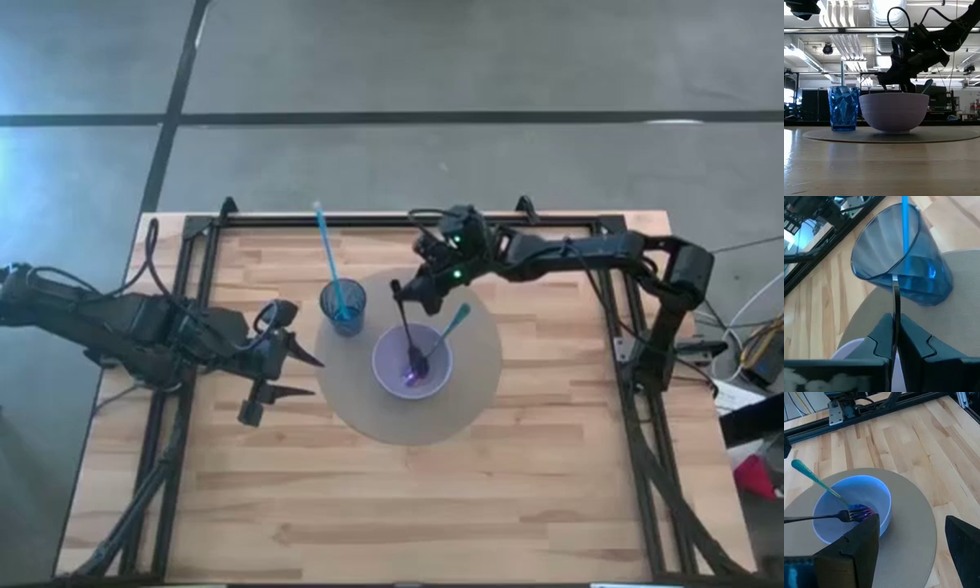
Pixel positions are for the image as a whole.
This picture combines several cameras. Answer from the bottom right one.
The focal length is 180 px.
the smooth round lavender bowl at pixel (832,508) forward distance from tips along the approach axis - 226 mm
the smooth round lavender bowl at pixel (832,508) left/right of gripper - left
